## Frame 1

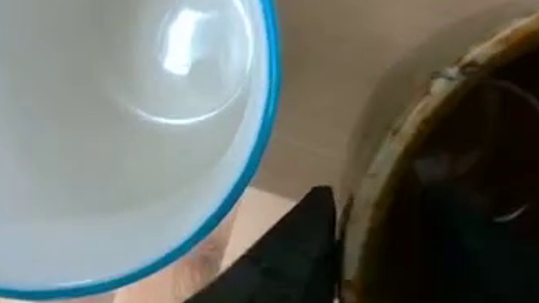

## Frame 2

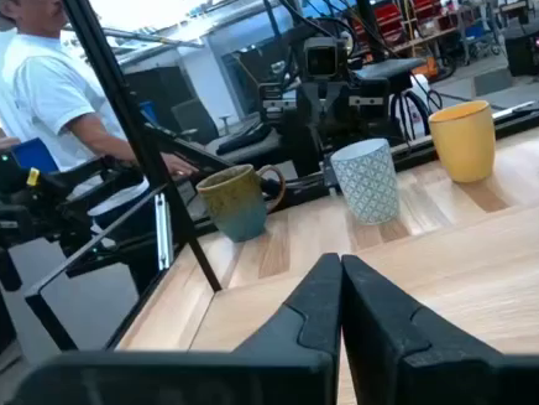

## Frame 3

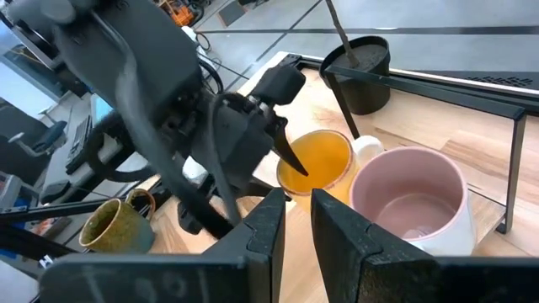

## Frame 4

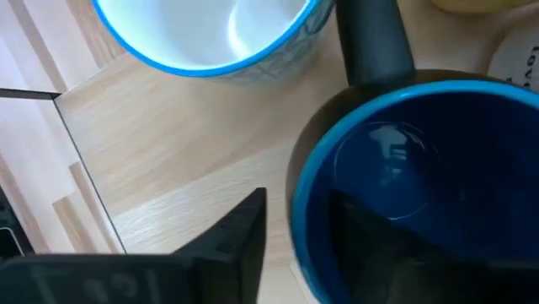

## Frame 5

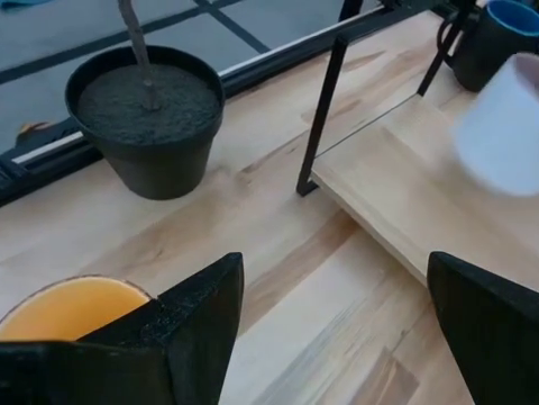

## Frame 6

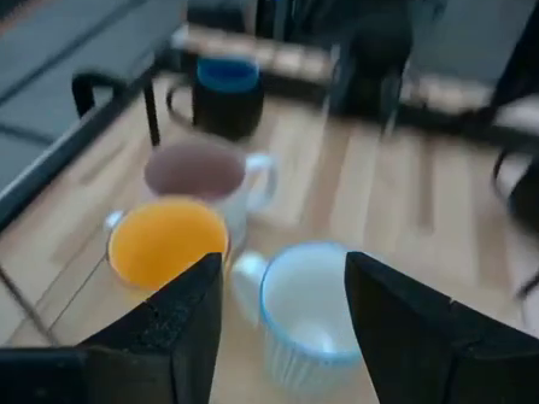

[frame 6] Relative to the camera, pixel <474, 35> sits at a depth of 120.2 inches.
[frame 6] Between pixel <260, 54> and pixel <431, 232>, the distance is 18.8 inches.
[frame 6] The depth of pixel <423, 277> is 16.2 inches.
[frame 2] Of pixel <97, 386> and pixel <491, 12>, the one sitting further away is pixel <491, 12>.
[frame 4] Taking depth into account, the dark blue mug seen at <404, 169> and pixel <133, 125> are 7.6 inches apart.
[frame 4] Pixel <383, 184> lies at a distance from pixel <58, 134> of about 12.5 inches.
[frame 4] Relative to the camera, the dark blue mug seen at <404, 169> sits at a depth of 5.5 inches.
